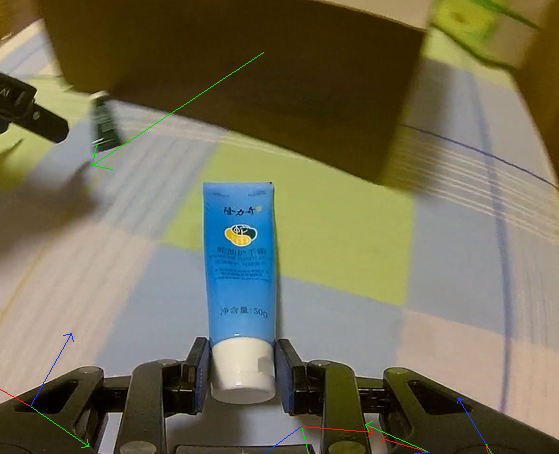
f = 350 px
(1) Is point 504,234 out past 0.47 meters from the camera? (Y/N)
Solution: N
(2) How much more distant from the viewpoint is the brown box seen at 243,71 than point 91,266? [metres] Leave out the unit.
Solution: 0.032
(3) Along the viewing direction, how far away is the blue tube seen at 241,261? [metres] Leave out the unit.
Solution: 0.148
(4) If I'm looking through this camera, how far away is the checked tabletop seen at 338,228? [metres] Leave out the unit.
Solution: 0.215
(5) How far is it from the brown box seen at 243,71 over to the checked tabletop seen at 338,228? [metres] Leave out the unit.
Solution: 0.118
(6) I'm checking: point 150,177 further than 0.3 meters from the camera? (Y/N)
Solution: N
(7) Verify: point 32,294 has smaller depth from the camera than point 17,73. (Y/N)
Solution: Y
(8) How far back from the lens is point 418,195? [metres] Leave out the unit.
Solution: 0.238
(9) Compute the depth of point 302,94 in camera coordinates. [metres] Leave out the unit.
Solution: 0.213
